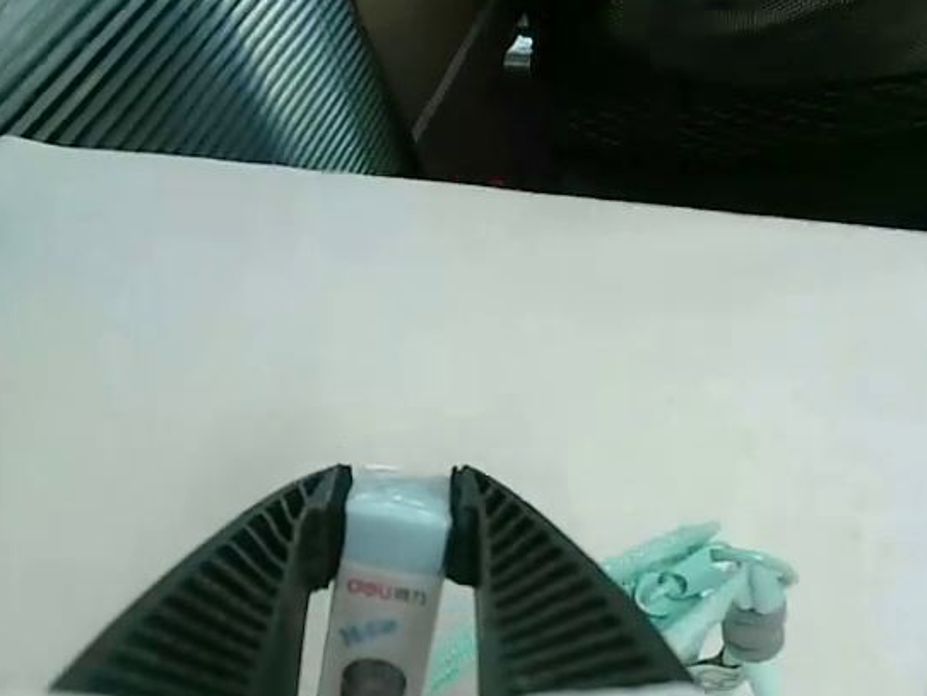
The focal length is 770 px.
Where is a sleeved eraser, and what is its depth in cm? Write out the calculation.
Pixel: (375, 631)
Edges: (329, 618), (432, 634)
Size in the image = sqrt((432 - 329)**2 + (634 - 618)**2) = 104 px
Real size ~ 1.8 cm
Distance from the camera = focal length * real size / size in the image = 770 * 1.8 / 104 = 13.3 cm
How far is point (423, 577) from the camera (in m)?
0.13
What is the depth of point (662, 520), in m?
0.37
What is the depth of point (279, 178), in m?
0.54
